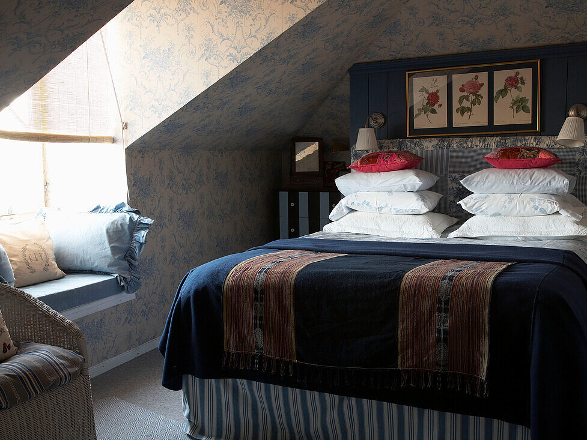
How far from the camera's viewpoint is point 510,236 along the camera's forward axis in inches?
121

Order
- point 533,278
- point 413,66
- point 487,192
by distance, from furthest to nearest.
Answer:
point 413,66
point 487,192
point 533,278

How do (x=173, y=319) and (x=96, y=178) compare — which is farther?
(x=96, y=178)

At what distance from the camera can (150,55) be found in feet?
11.0

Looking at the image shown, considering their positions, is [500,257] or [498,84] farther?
[498,84]

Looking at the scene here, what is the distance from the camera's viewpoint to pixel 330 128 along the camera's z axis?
4847 mm

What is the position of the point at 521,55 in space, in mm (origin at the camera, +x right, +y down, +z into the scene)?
(1474, -1066, 3643)

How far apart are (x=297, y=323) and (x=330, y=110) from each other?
9.27 ft

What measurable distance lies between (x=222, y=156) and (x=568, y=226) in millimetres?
2508

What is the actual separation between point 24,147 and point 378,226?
6.90 feet

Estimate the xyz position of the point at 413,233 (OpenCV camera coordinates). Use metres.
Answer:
(0.70, 0.08, 3.28)

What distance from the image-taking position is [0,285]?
225cm

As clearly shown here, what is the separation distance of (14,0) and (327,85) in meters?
2.72

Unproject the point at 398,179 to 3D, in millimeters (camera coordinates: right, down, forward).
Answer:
(654, -252, 3510)

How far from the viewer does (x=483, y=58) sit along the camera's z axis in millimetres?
3757

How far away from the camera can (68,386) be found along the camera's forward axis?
2.09 m

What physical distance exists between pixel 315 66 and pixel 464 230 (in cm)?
151

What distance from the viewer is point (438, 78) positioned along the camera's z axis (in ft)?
12.7

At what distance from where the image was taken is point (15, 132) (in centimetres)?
289

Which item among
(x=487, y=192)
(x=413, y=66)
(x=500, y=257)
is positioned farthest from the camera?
(x=413, y=66)

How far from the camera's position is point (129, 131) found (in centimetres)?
342

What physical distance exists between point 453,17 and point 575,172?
4.08ft
